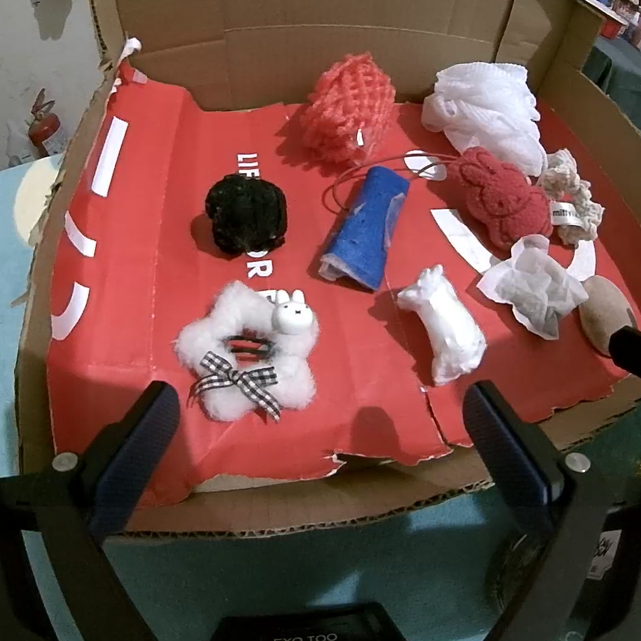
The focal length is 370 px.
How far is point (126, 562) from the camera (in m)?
0.108
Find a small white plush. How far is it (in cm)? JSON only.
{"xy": [445, 325], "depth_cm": 14.9}
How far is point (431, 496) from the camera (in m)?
0.100
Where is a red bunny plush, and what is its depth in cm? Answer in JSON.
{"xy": [499, 205], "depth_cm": 18.9}
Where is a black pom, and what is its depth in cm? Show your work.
Pixel: (247, 214)
Opposite edges: (241, 173), (251, 252)
Apparent size = √((251 - 241)² + (252 - 173)²) = 80 px
Physical size ≈ 3.9 cm
Depth = focal length · physical size / apparent size = 370 · 3.9 / 80 = 18.0 cm
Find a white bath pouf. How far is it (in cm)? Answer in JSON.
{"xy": [487, 111], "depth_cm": 20.2}
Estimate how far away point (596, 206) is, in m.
0.192
